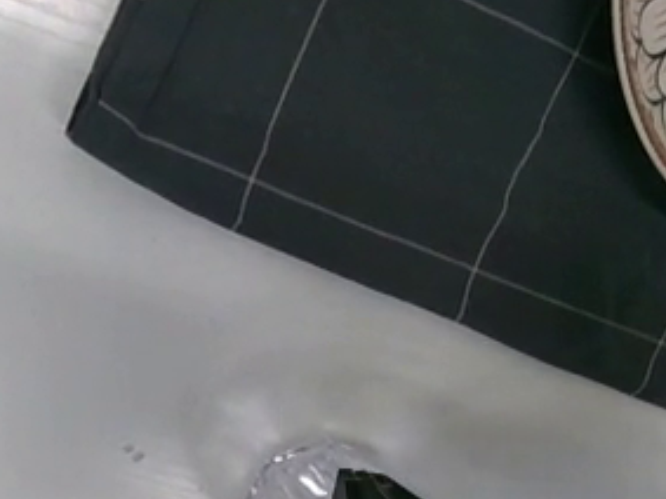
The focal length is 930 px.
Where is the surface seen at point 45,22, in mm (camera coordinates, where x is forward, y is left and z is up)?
(306, 95, 75)

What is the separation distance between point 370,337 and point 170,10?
14.4 cm

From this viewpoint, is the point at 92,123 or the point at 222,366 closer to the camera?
the point at 92,123

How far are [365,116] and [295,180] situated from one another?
0.111ft

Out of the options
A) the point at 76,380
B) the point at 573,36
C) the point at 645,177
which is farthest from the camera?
the point at 645,177

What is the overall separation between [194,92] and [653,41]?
0.552ft

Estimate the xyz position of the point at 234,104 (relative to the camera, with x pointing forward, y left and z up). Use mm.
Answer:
(331, 35, 50)

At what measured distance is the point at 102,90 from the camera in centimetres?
30.8

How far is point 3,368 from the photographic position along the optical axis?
32.3cm

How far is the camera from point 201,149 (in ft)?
1.077

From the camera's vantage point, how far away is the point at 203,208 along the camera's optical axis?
33.2 cm

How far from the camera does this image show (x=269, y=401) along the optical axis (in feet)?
1.187

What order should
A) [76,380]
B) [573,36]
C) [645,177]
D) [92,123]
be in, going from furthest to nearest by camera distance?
[645,177], [573,36], [76,380], [92,123]

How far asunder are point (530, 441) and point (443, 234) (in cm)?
10.5

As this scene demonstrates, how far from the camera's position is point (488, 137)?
0.368 meters

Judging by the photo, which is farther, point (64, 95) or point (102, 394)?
point (102, 394)

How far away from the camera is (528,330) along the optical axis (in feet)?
1.286

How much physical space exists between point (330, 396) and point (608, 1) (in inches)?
6.98

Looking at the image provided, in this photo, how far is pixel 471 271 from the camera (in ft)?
1.239

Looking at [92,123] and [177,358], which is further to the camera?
[177,358]

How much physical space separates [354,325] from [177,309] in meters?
0.071

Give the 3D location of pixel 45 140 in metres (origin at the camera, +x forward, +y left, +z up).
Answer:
(0.313, 0.098, 0.038)

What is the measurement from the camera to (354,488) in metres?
0.143
